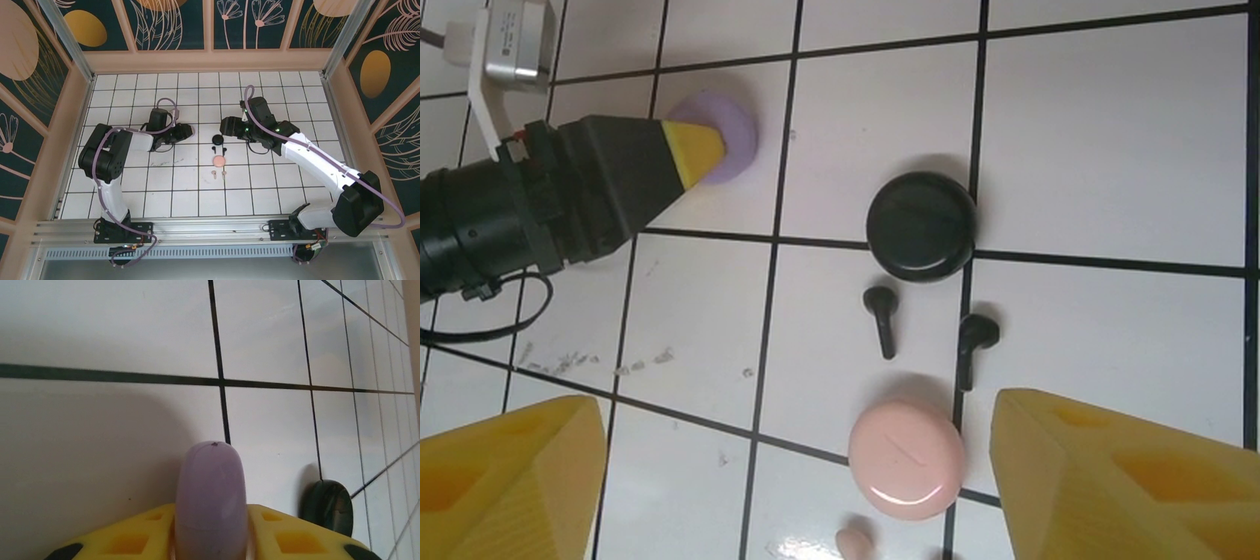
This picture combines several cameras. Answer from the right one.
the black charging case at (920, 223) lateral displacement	0.056 meters right
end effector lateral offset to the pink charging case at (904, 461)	0.048 meters right
